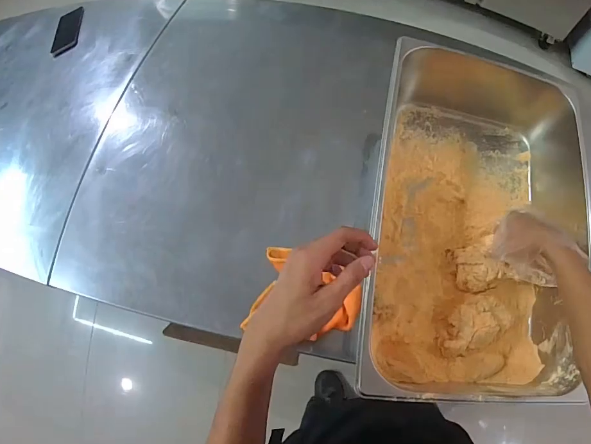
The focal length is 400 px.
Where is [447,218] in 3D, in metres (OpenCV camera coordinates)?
(0.244, -0.009, 0.603)

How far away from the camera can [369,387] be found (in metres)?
0.395

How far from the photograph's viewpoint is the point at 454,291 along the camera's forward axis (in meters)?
0.562

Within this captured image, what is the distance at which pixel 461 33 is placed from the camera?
1909 mm

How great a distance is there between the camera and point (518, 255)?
1.464 feet

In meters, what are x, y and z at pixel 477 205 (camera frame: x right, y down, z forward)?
(0.300, -0.033, 0.606)

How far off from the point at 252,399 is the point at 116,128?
1.991 feet

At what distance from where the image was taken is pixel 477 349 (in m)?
0.516

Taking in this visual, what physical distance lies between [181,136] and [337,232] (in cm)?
45.8

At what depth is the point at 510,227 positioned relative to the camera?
48.5 cm

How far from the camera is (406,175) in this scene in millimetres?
634

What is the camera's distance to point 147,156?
26.77 inches

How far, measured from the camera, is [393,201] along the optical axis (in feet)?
2.036

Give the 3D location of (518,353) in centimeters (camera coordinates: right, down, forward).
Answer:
(34.7, 20.4, 52.3)
